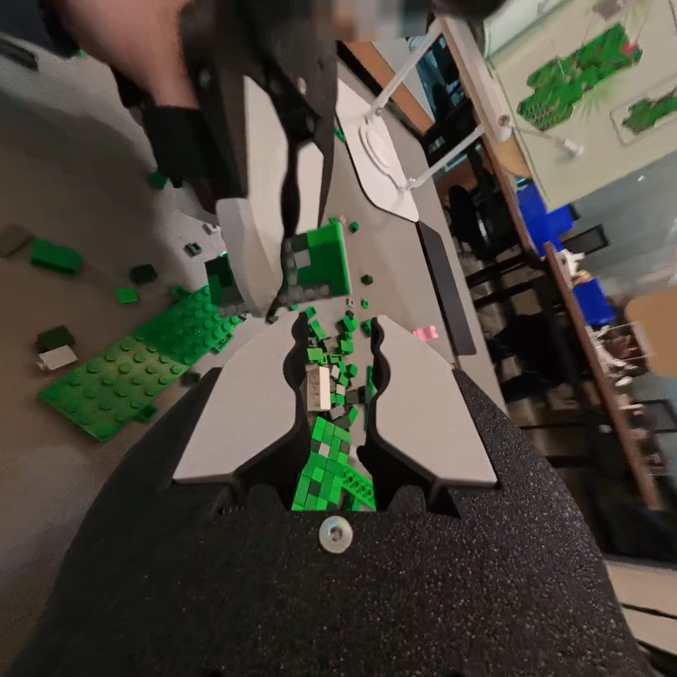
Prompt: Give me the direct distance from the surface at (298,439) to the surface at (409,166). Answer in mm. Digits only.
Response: 644

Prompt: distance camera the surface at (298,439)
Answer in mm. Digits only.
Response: 71

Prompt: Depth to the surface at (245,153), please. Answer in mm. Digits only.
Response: 106

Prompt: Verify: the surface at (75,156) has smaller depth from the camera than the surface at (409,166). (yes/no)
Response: Yes

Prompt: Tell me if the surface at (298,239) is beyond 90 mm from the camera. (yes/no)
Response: Yes

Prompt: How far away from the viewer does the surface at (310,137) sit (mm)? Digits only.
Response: 148

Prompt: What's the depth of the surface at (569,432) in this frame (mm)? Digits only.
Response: 3289

